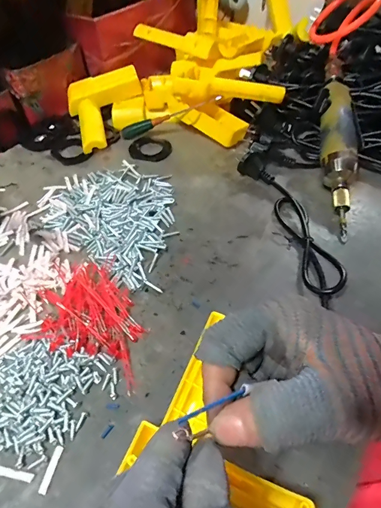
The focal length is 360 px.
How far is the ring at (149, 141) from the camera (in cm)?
50.1
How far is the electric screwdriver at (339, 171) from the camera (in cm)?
41.7
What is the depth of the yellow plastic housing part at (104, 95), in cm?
52.1
